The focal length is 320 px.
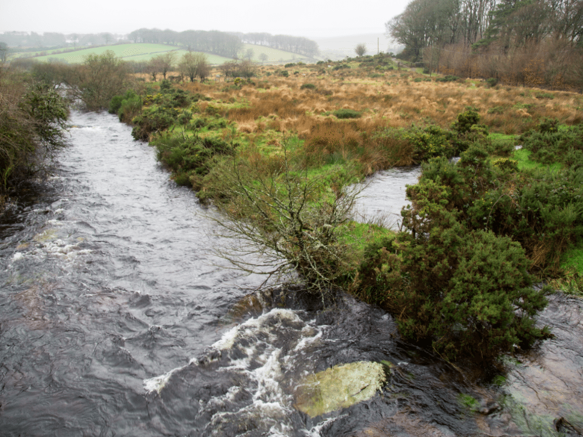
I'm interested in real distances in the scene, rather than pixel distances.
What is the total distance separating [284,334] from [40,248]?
708cm

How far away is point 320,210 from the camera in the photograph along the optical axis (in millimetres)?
6827

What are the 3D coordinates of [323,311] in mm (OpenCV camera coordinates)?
(617, 1821, 6249)

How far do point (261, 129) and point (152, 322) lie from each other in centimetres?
1254

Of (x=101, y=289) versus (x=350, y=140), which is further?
(x=350, y=140)

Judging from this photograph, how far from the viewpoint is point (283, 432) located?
4117 mm

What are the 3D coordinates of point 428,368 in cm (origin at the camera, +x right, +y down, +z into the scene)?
(208, 227, 486)

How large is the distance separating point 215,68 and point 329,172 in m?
58.7

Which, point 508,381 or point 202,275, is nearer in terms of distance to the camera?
point 508,381

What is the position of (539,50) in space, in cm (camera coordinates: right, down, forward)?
(2405, -1638, 3139)

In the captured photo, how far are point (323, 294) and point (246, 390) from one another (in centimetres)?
219

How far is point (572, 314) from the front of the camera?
5788mm

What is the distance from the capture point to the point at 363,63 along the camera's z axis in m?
58.2

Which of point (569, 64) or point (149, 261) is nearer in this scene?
point (149, 261)

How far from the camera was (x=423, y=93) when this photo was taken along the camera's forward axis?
28.3 metres

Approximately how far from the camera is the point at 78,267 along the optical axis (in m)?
7.62

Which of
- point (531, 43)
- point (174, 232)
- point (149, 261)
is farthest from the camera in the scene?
point (531, 43)

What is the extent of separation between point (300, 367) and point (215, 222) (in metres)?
5.97

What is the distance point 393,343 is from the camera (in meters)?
5.40

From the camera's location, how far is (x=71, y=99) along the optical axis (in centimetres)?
3173

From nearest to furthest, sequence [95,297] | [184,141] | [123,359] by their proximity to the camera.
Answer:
[123,359], [95,297], [184,141]

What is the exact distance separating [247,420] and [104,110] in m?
35.2

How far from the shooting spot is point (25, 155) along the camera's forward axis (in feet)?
38.4
